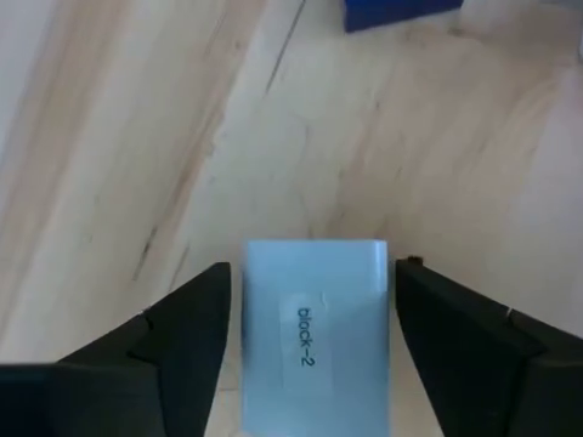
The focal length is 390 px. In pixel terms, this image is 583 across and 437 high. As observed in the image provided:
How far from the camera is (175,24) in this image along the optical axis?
0.427 ft

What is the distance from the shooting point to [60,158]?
0.133 metres

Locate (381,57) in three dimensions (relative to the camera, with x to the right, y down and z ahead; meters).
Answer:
(0.027, -0.049, 0.119)

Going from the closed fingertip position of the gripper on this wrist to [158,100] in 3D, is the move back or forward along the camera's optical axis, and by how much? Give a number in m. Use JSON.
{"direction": "forward", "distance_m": 0.020}

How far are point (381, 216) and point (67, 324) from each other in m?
0.107

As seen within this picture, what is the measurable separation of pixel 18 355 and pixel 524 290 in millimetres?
159

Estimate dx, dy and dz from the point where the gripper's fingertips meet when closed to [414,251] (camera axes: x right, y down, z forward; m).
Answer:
(0.026, -0.009, 0.004)

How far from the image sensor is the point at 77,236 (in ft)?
0.425

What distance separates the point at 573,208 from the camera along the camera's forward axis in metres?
0.108

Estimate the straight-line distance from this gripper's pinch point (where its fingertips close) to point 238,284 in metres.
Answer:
0.028

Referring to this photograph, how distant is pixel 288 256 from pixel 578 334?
0.082m

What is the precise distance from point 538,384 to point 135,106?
130 millimetres

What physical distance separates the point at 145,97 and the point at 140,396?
0.339 ft

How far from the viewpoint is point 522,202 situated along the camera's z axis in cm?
11.0

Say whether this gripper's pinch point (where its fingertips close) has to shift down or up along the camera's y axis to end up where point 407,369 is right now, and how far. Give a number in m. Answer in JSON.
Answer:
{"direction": "down", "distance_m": 0.024}

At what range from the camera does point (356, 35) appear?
12.1 cm

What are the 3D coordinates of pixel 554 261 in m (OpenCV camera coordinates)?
(0.072, 0.012, 0.108)

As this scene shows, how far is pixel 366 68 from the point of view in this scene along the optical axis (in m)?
0.120

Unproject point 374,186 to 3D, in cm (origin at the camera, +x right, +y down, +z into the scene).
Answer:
(2.4, -0.9, 11.7)

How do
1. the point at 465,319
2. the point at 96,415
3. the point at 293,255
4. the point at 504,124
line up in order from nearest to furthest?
the point at 96,415
the point at 465,319
the point at 293,255
the point at 504,124

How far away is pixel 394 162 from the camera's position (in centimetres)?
11.6

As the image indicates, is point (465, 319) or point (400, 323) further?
point (400, 323)

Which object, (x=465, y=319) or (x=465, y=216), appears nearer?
(x=465, y=319)

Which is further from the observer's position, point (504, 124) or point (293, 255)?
point (504, 124)

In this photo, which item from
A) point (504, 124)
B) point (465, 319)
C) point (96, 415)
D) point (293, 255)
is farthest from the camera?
point (504, 124)

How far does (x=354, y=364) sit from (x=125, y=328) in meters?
0.051

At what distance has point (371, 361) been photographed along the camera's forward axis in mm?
90
